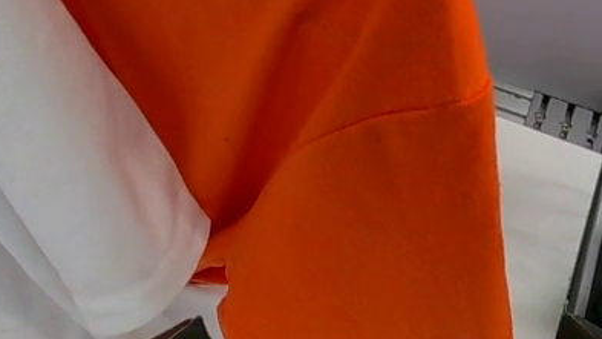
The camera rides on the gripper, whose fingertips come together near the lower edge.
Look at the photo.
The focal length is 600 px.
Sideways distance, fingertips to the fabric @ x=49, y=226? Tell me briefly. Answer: Best guess: 12 centimeters left.
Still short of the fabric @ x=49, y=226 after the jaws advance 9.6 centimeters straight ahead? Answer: no
